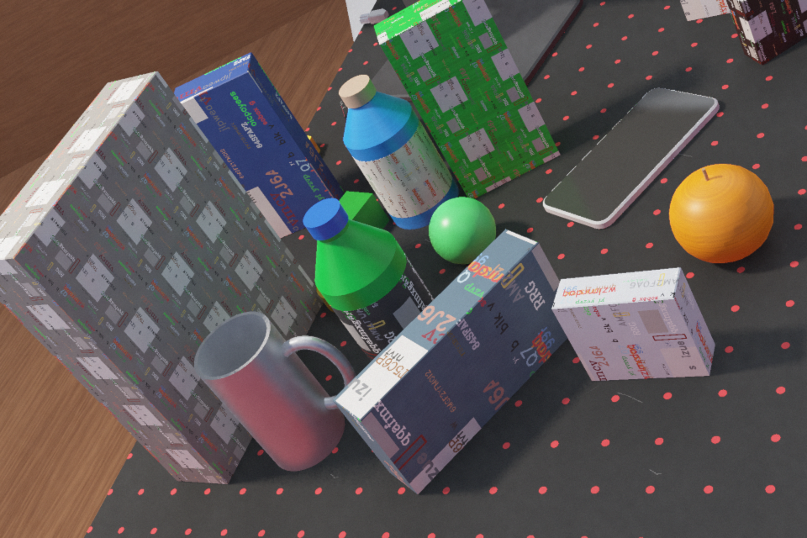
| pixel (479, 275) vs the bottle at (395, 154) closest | pixel (479, 275) |
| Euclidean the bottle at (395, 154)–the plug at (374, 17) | 449 millimetres |
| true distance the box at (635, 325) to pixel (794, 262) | 139 millimetres |
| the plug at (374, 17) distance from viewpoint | 1366 millimetres |
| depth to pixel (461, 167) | 991 millimetres |
